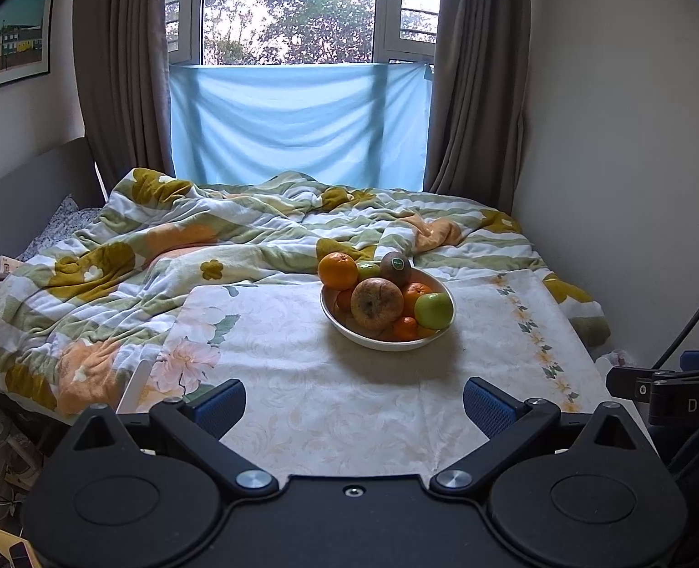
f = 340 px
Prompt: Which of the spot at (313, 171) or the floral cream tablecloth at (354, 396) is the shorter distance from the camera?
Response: the floral cream tablecloth at (354, 396)

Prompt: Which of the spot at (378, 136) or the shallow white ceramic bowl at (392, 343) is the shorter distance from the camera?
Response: the shallow white ceramic bowl at (392, 343)

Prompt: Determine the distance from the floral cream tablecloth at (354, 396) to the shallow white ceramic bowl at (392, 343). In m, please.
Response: about 0.079 m

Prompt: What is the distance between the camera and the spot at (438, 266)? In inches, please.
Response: about 39.3 in

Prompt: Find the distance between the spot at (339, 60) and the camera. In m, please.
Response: about 1.365 m

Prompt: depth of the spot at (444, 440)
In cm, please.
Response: about 33.5 cm

